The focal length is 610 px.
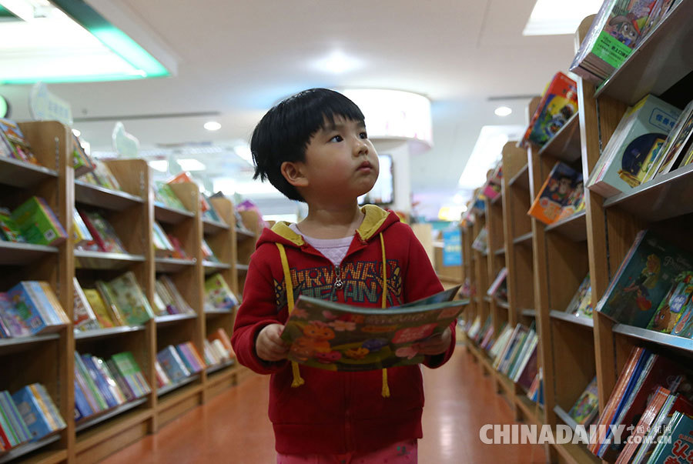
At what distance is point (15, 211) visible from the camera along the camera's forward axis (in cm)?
287

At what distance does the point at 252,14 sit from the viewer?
485 cm

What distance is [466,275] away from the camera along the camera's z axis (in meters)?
8.44

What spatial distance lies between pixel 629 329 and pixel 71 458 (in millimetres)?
2469

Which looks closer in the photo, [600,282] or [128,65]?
[600,282]

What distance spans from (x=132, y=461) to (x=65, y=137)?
1.67 meters

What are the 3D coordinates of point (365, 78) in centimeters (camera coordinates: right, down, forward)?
(21, -170, 675)

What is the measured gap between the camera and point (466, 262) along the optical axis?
8.38 m

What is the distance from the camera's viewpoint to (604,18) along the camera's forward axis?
1.70 meters

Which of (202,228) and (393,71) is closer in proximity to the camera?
(202,228)

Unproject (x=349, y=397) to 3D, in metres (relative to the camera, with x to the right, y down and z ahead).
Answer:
(0.01, 0.33, 1.22)

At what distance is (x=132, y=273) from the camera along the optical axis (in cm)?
391

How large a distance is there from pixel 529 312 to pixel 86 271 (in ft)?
9.19

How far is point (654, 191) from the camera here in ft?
5.08

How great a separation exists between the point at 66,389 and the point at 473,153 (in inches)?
378

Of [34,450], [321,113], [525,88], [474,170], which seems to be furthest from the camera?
[474,170]

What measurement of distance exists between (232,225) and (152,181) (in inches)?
73.9

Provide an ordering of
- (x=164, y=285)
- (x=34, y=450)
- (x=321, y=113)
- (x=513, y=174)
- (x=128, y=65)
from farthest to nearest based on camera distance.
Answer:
(x=128, y=65), (x=164, y=285), (x=513, y=174), (x=34, y=450), (x=321, y=113)

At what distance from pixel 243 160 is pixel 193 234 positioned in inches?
247

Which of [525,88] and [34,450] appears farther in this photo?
[525,88]

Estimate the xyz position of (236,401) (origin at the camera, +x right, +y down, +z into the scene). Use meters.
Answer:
(-0.87, 1.33, 4.77)

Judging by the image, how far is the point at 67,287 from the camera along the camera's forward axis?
2.87 m

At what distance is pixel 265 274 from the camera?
1243mm
